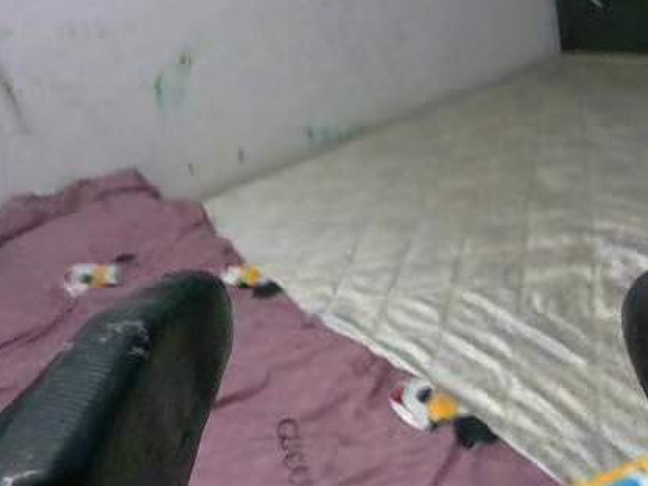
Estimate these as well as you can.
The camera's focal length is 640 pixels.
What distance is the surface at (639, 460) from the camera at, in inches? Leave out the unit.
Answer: 19.7
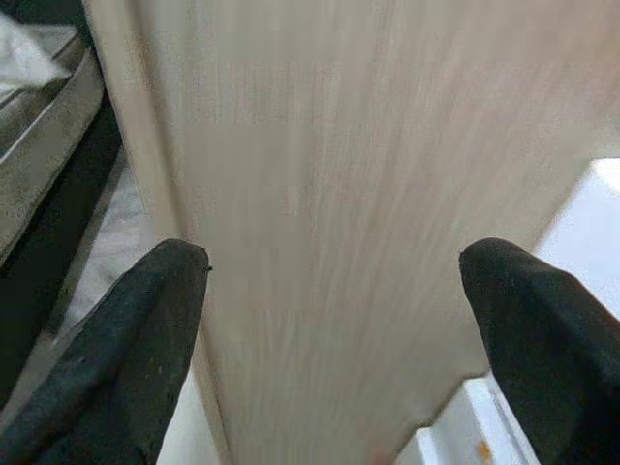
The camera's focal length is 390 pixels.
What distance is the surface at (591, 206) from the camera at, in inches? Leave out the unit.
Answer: 8.6
